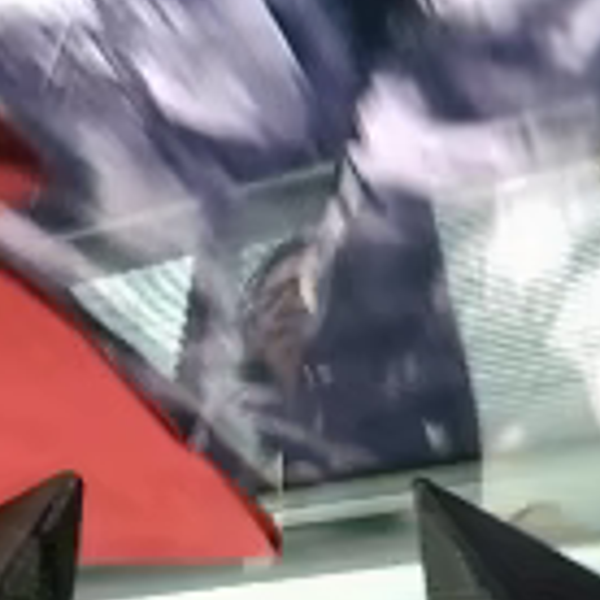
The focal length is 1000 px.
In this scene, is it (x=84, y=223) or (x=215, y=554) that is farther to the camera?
(x=215, y=554)

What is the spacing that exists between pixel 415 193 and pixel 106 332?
0.280 feet

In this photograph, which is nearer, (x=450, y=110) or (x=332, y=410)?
(x=450, y=110)

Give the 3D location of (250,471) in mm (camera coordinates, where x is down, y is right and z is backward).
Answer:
(51, -15, -291)

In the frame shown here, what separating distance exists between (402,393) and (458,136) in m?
0.083

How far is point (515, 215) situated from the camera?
0.218 m

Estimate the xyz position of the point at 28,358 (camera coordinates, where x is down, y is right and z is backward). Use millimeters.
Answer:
(15, -71, -255)

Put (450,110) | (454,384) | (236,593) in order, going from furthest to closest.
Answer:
(236,593) > (454,384) > (450,110)

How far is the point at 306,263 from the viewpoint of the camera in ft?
0.752

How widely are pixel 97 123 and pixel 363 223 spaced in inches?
2.39

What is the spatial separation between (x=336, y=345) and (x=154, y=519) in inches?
3.98

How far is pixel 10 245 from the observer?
0.227 m

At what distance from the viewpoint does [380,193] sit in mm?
214

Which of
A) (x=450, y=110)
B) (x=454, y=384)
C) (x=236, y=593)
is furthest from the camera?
(x=236, y=593)

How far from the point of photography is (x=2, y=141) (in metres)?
0.205

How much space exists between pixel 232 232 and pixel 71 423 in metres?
0.087

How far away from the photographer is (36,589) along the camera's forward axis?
0.134 metres

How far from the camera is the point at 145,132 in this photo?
0.668 feet

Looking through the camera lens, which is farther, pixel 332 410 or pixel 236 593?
pixel 236 593

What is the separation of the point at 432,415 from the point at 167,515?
94mm

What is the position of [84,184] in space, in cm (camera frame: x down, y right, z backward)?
(-2.5, -4.6, -21.3)

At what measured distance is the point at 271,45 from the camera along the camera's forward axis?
189 millimetres

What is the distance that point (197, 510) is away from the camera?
307 mm
